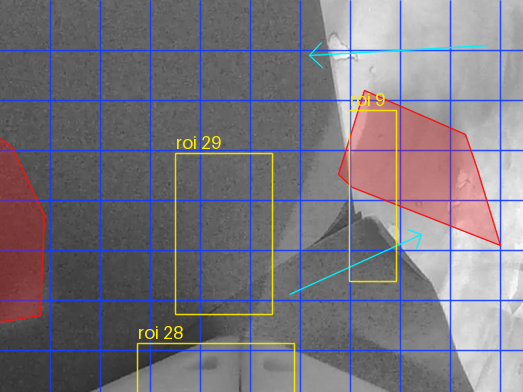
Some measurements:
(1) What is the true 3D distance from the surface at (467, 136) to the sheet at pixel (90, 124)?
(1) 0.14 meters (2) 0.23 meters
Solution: 1
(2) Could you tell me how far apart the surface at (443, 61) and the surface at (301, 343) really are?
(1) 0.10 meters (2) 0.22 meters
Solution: 1
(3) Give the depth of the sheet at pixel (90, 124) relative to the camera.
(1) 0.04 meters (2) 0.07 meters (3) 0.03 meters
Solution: 2
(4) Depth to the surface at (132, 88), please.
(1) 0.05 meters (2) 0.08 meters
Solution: 2
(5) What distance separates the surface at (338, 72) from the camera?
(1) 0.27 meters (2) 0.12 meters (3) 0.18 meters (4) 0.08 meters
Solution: 2
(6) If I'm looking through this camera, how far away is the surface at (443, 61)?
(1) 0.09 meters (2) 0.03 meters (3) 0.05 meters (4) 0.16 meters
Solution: 4
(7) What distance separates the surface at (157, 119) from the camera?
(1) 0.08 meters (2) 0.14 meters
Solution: 1
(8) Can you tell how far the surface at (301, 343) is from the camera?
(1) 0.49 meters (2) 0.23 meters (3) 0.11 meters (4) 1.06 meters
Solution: 3
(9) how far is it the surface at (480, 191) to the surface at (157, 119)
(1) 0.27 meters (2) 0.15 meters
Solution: 2
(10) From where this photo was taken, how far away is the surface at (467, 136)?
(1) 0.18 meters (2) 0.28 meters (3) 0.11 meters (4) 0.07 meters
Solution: 1
